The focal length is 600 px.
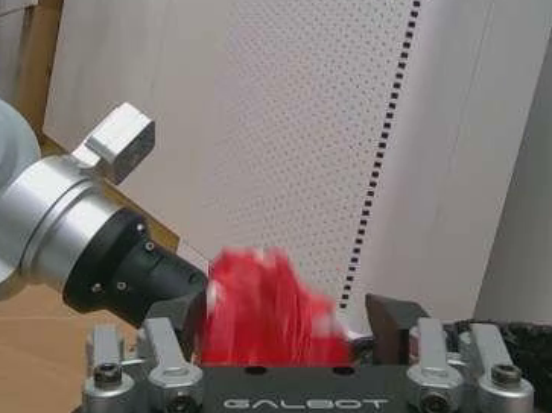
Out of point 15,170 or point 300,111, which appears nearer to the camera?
point 15,170

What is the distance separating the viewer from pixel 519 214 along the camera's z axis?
3.995 feet

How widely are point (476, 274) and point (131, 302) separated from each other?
75.3 centimetres

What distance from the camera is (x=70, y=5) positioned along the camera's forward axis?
235.6 cm

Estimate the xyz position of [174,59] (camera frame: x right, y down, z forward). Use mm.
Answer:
(-257, -371, 1478)

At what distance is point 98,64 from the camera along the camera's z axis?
1.99 metres

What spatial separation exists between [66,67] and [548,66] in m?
1.81

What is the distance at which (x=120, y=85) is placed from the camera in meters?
1.78

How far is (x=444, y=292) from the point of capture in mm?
933

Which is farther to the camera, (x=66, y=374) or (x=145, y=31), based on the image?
(x=145, y=31)

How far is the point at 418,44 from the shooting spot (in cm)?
77.8

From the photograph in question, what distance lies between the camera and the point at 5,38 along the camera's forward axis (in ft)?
9.26

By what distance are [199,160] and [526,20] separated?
26.15 inches

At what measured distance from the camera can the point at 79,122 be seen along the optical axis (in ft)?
6.90

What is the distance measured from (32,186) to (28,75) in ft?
8.03

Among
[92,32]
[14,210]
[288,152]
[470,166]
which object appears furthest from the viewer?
[92,32]

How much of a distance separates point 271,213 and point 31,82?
194.2 cm

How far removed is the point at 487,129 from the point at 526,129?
15.16 inches

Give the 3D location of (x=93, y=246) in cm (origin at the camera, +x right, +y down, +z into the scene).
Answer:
(-10.1, 2.2, 32.7)

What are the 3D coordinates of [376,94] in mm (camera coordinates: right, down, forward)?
(138, -155, 821)

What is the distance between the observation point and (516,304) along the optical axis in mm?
1209

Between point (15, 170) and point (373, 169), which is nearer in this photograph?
point (15, 170)

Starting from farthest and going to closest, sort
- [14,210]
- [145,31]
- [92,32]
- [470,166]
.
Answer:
[92,32], [145,31], [470,166], [14,210]
